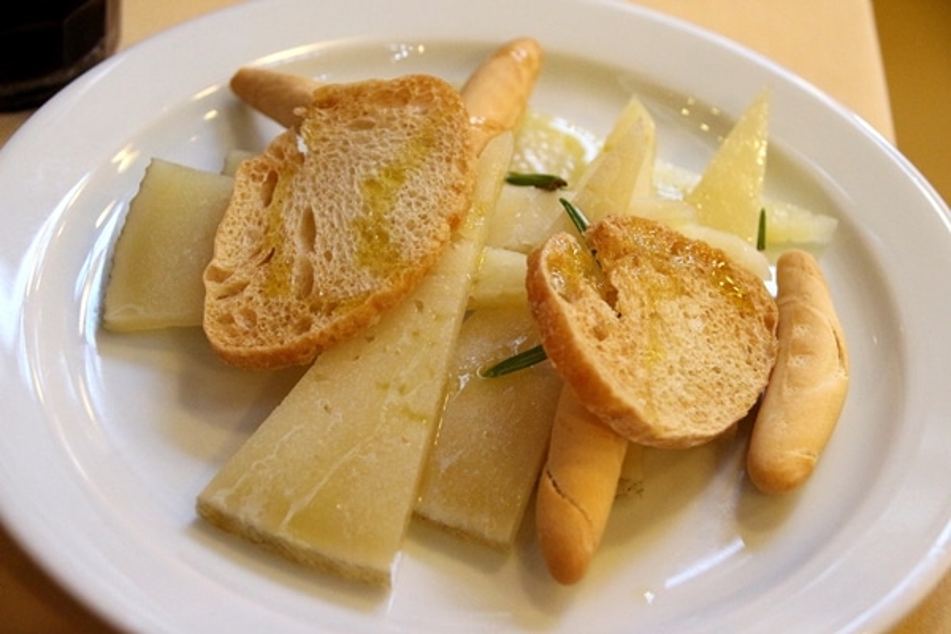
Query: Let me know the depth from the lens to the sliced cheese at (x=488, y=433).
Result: 11.7 in
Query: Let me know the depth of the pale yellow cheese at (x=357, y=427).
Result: 11.4 in
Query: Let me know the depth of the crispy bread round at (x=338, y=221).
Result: 12.6 in
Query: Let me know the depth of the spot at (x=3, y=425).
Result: 11.1 in
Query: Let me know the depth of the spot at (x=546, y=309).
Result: 11.4 in
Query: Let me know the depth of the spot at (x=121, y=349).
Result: 12.3 in
